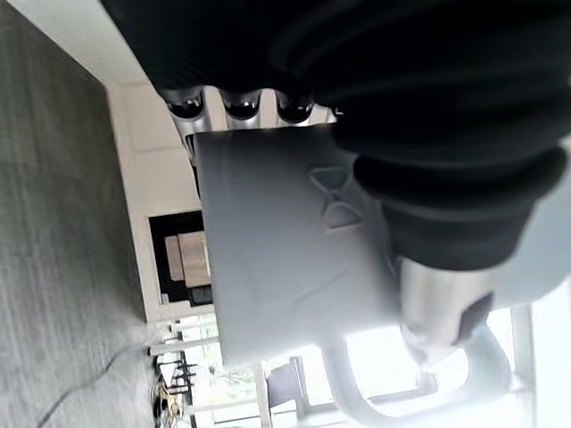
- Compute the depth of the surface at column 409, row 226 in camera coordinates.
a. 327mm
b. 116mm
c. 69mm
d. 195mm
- c
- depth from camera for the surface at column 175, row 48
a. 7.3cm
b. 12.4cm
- a
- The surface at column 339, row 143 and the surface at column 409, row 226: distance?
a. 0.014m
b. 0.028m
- b
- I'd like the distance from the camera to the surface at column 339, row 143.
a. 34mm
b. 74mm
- b
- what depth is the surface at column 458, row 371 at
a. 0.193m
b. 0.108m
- b
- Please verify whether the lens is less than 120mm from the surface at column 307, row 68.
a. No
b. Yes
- b
